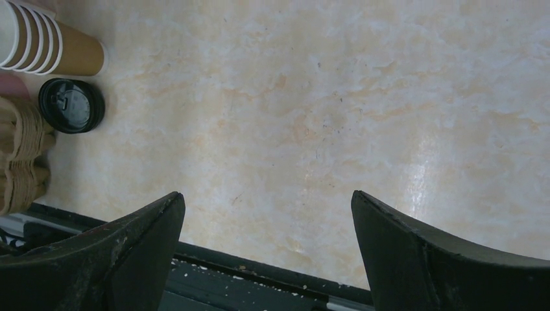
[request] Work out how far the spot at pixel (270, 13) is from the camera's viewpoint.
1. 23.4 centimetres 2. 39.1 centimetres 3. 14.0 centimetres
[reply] 2
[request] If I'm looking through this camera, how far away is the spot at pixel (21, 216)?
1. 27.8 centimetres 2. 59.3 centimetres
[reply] 2
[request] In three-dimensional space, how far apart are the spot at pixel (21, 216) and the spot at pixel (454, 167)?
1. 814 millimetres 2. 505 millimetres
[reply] 1
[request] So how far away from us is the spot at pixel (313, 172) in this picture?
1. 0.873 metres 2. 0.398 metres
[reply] 2
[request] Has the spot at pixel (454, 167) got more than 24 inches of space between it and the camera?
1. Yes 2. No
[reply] 2
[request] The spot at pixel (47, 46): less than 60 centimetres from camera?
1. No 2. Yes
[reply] 2
